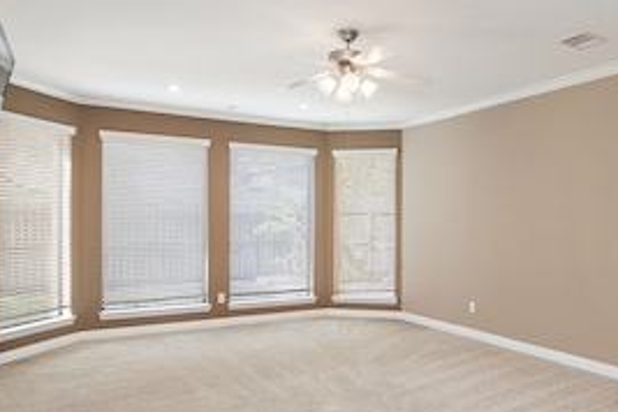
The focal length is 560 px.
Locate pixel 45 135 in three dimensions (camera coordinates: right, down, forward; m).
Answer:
(-2.48, -0.66, 5.91)

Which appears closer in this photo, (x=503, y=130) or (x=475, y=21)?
(x=475, y=21)

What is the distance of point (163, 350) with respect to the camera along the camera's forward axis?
5701 mm

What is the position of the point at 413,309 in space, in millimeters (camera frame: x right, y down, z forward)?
(1379, 1315, 6869)

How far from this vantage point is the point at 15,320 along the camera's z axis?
5606 mm

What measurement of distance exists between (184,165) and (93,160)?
37.5 inches

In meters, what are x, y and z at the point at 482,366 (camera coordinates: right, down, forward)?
(1.60, 1.45, 4.76)

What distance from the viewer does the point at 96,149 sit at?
6.33 meters

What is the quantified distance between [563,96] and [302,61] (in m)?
2.40

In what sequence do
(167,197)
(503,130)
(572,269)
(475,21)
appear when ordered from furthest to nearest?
(167,197) → (503,130) → (572,269) → (475,21)

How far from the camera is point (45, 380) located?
477 cm

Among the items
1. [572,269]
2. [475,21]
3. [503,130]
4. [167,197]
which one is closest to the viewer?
[475,21]

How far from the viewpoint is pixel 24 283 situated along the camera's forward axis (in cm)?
568

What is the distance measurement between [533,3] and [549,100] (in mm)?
2069

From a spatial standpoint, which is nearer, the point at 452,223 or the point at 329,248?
the point at 452,223

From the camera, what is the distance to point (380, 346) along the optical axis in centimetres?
564

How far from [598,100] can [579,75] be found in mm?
287

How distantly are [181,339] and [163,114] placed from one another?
252 centimetres

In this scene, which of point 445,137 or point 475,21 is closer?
point 475,21

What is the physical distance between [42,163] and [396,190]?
3.95m

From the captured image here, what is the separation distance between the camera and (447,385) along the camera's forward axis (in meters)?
4.28

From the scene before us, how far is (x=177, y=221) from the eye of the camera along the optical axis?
6.74 metres

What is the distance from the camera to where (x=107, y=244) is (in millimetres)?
6395
